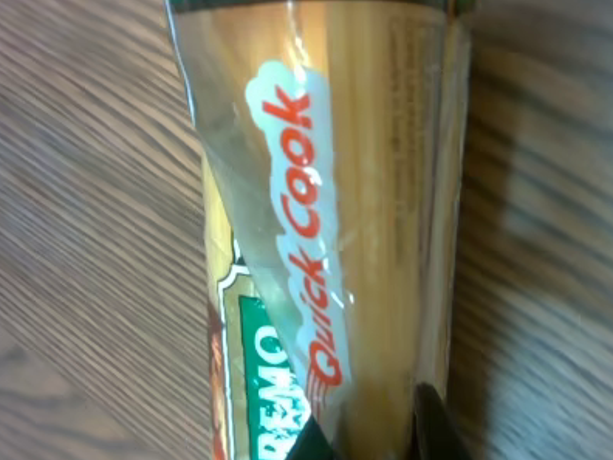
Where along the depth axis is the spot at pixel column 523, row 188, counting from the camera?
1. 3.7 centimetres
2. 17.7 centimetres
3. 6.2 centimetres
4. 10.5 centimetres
4. 10.5 centimetres
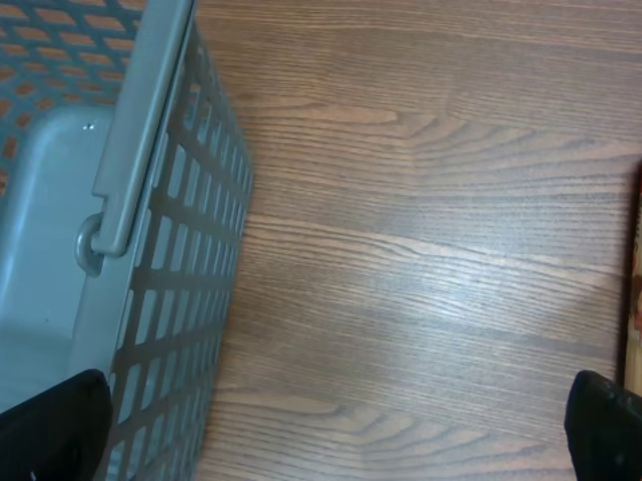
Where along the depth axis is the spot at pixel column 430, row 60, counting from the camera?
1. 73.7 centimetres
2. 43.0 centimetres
2. 43.0 centimetres
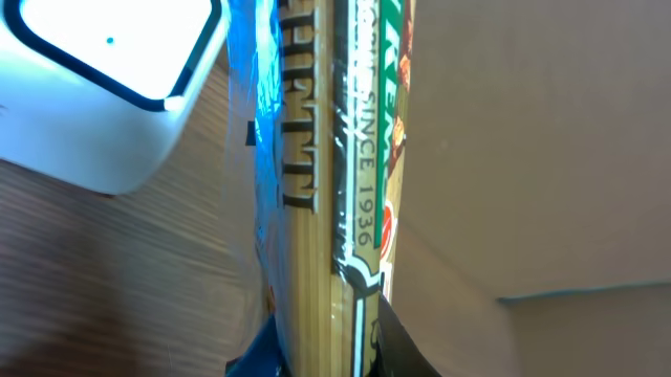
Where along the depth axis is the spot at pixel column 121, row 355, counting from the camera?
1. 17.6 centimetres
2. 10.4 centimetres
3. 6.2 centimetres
1. 17.6 centimetres
